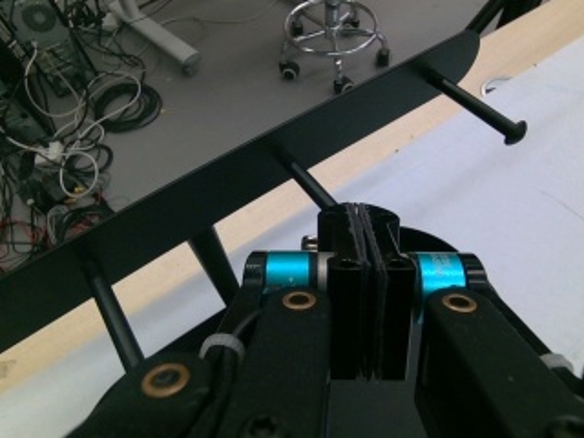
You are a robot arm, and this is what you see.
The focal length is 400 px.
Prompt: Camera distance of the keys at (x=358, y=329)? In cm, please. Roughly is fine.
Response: I don't see any keys in this image.

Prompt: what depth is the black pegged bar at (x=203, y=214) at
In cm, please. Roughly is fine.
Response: The image puts the black pegged bar at (x=203, y=214) at a depth of 13 cm.

